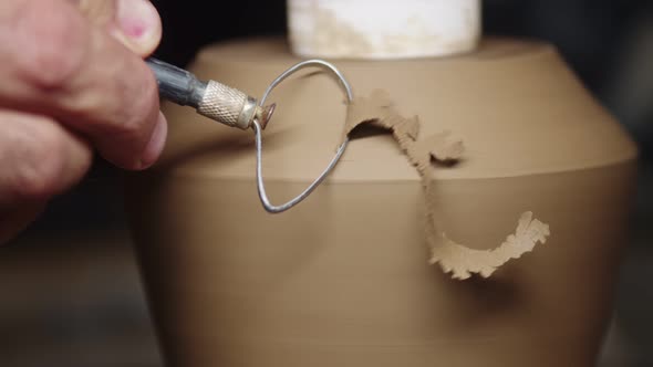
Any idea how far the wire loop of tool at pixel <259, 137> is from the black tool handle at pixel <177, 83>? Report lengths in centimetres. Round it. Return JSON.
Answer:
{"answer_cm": 3}
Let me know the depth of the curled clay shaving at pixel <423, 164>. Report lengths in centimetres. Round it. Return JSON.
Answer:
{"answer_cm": 40}
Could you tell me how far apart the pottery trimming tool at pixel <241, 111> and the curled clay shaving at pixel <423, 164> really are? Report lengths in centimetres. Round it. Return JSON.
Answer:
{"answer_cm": 5}
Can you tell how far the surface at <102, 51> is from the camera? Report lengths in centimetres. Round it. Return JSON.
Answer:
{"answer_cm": 36}
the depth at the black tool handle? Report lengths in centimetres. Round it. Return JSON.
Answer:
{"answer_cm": 39}
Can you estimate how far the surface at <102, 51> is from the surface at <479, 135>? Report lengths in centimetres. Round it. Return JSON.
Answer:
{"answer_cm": 11}
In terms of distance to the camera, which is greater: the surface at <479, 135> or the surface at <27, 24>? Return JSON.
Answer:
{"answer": "surface at <479, 135>"}
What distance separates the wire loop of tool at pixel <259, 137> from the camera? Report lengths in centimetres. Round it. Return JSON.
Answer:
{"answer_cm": 40}
